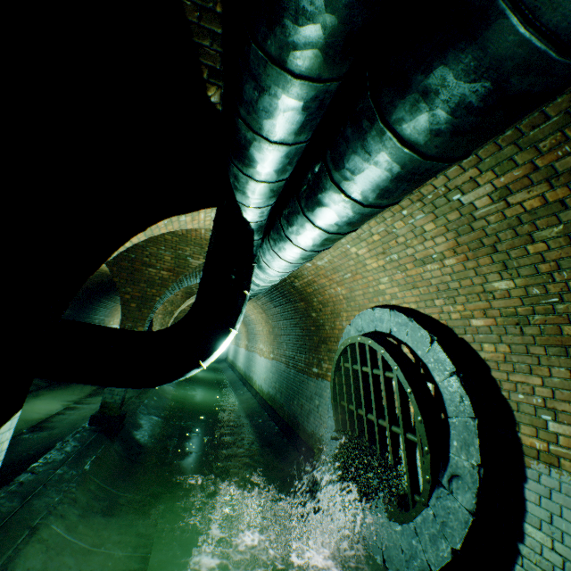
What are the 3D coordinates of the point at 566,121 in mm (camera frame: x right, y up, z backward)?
(1775, 1033, -1801)

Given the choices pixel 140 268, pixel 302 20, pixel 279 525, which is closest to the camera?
pixel 302 20

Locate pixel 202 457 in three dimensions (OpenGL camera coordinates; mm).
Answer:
(-2058, -4237, -7043)

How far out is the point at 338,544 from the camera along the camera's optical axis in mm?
4211

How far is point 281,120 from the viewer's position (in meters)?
1.66

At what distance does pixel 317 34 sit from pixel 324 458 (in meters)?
7.01

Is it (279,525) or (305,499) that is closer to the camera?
(279,525)

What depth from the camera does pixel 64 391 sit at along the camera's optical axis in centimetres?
1058

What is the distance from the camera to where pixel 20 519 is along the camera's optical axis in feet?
11.0

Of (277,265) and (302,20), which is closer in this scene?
(302,20)

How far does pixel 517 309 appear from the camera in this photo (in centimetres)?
275

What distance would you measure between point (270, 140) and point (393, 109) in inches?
35.0

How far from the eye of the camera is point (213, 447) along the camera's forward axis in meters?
7.79

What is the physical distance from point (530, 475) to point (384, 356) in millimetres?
1728

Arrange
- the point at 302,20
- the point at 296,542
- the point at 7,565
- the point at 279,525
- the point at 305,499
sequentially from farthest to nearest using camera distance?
the point at 305,499, the point at 279,525, the point at 296,542, the point at 7,565, the point at 302,20

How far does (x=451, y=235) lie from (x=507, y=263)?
558 mm

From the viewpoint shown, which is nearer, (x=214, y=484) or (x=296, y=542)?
(x=296, y=542)

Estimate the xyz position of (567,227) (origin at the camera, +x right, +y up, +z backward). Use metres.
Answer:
(2.15, 0.44, -2.17)

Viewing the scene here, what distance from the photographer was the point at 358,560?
3.88 metres

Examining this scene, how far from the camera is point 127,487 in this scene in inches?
192

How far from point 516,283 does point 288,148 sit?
8.04 feet

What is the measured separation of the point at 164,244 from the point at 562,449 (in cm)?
676

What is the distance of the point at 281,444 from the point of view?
7.83m
